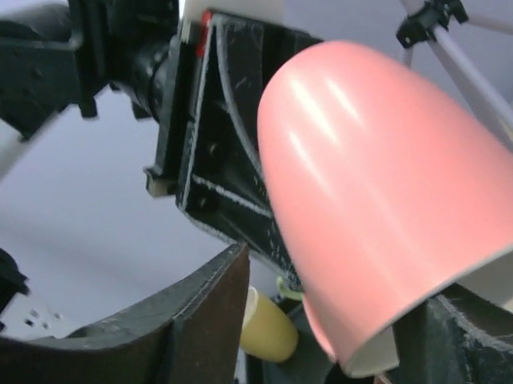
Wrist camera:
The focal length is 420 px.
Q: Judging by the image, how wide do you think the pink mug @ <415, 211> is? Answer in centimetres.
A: 7 centimetres
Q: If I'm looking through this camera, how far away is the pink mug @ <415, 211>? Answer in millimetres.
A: 103 millimetres
